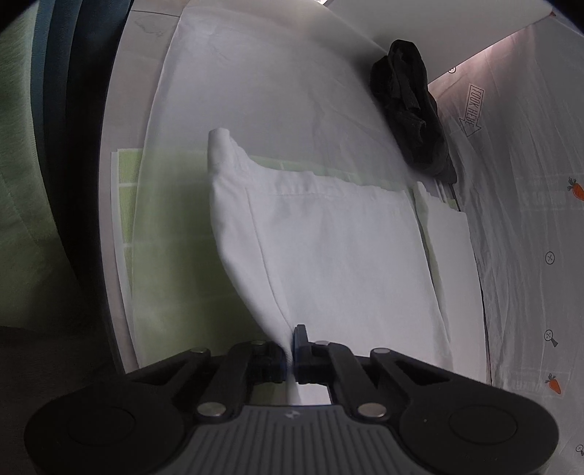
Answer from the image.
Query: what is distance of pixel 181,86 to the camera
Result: About 0.175m.
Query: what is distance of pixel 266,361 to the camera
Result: About 0.099m.
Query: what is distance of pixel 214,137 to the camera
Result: About 0.140m.
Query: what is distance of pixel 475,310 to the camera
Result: About 0.505m.
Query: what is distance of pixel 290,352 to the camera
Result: About 0.114m.
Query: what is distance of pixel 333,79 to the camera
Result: About 0.336m.
